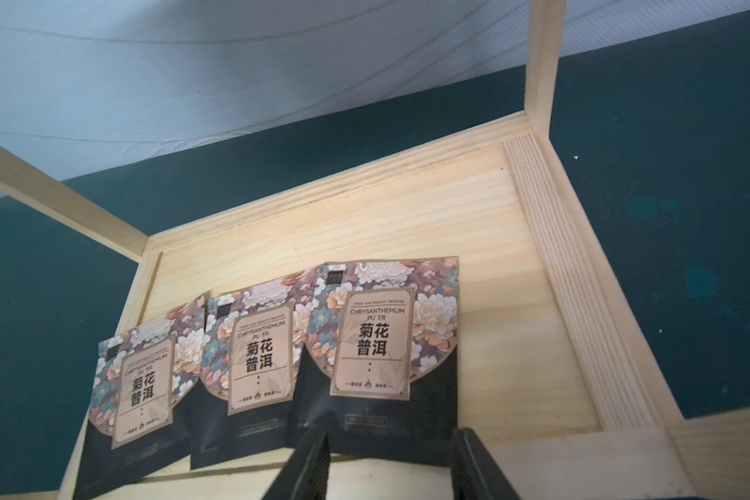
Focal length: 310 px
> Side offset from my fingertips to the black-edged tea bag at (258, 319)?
7.5 centimeters left.
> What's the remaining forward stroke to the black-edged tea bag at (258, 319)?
About 9.2 centimeters.
